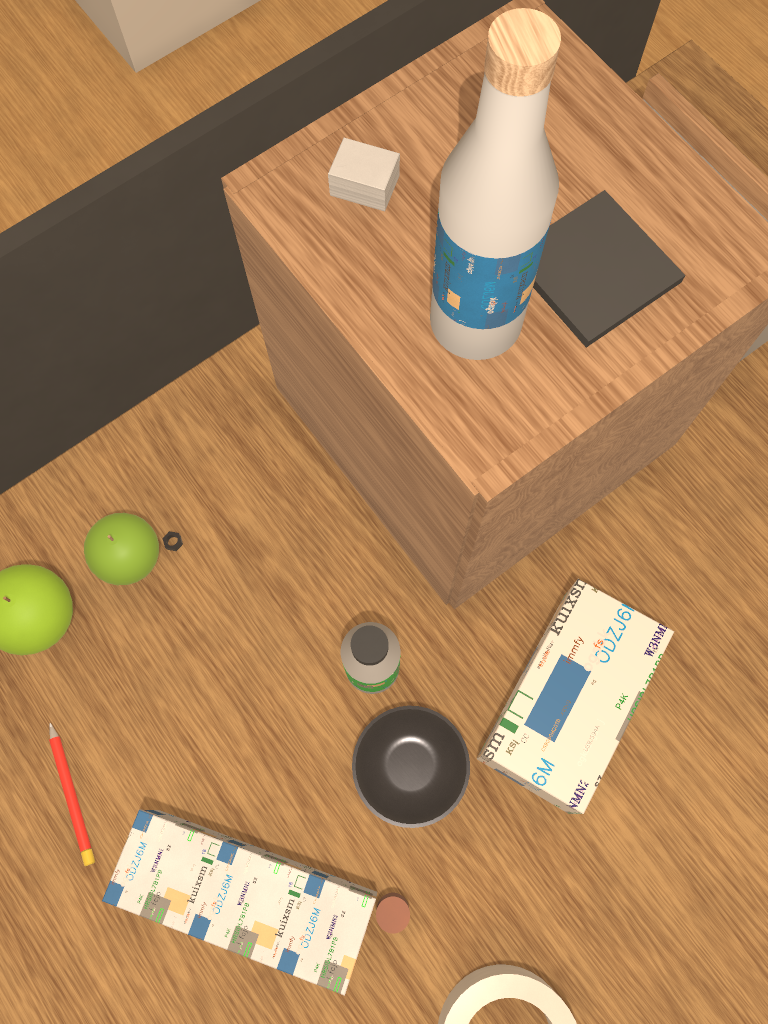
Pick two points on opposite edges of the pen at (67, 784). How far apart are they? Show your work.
Real size ≈ 12.6 cm
Endpoints: (50, 723), (89, 864)
Size in pixels = √((89 - 50)² + (864 - 723)²) = 146 px
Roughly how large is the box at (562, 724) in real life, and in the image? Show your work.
Real size ≈ 17.5 cm
Endpoints: (528, 789), (626, 606)
Size in pixels = √((626 - 528)² + (789 - 606)²) = 208 px
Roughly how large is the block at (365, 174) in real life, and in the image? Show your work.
Real size ≈ 4.2 cm
Endpoints: (332, 165), (395, 183)
Size in pixels = √((395 - 332)² + (183 - 165)²) = 66 px
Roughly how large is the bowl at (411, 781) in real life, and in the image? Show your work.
Real size ≈ 10.0 cm
Endpoints: (411, 706), (411, 827)
Size in pixels = 827 - 706 = 121 px
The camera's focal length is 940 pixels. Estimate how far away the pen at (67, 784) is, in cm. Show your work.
Depth = focal length × real size / size in pixels = 940 × 12.6 / 146 = 81.1 cm
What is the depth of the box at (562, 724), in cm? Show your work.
Depth = focal length × real size / size in pixels = 940 × 17.5 / 208 = 79.1 cm
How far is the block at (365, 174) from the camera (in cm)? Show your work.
Depth = focal length × real size / size in pixels = 940 × 4.2 / 66 = 59.8 cm
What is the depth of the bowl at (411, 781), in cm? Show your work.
Depth = focal length × real size / size in pixels = 940 × 10.0 / 121 = 77.7 cm
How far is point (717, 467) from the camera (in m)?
0.909
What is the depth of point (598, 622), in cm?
79.7
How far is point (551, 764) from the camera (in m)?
0.762
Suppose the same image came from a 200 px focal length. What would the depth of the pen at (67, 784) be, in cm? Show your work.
Depth = focal length × real size / size in pixels = 200 × 12.6 / 146 = 17.3 cm
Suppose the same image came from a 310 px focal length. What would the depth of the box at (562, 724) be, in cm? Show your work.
Depth = focal length × real size / size in pixels = 310 × 17.5 / 208 = 26.1 cm
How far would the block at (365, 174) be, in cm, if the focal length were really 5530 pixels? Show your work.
Depth = focal length × real size / size in pixels = 5530 × 4.2 / 66 = 351.9 cm
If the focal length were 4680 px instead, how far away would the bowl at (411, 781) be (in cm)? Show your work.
Depth = focal length × real size / size in pixels = 4680 × 10.0 / 121 = 386.8 cm
